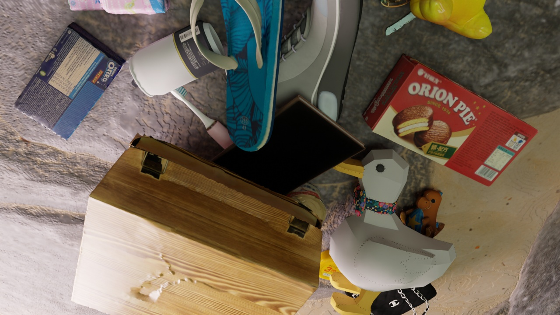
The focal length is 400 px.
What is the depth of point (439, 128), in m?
0.58
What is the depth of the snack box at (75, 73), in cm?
55.3
